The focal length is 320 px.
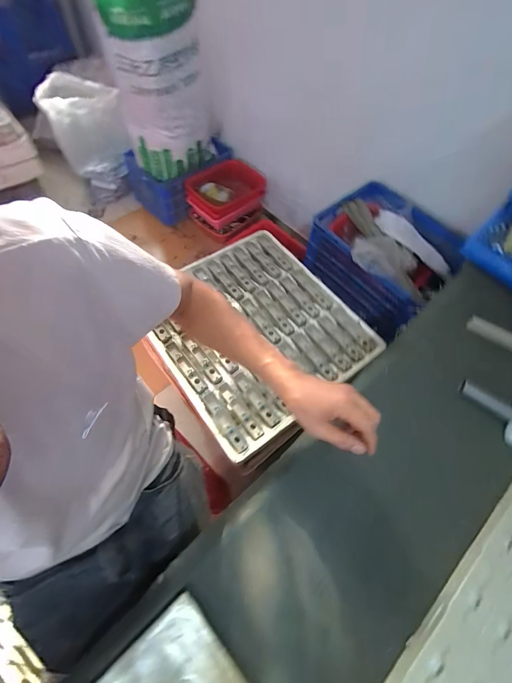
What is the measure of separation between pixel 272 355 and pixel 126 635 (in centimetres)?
39.5

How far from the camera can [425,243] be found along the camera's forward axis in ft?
3.88

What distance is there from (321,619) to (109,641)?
270mm

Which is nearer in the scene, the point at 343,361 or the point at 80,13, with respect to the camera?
the point at 343,361

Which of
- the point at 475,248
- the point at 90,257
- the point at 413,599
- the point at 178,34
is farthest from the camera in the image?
the point at 178,34

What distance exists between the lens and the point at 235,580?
1.366 ft

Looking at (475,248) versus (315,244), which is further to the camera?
(315,244)

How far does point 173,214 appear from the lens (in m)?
1.73

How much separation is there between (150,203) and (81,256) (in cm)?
171.9

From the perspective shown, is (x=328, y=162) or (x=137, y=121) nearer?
(x=137, y=121)

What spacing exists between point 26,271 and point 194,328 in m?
0.27

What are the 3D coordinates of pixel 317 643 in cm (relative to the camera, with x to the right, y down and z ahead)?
(7.7, 37.7, 39.7)

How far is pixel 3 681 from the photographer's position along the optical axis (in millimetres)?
640

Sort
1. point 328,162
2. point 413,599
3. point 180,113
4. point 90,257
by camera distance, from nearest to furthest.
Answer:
1. point 90,257
2. point 413,599
3. point 180,113
4. point 328,162

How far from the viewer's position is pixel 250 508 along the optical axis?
1.481 feet

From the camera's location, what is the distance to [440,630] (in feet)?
1.30

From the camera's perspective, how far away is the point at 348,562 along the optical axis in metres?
0.46

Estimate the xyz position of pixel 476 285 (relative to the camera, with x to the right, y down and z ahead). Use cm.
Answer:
(46.1, -11.8, 66.4)

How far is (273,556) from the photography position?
0.43 meters

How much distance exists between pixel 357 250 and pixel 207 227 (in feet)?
3.18

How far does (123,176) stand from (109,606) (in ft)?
6.54

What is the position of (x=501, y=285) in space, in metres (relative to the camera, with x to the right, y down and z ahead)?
(0.508, -0.116, 0.657)

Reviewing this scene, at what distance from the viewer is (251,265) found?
0.97 metres
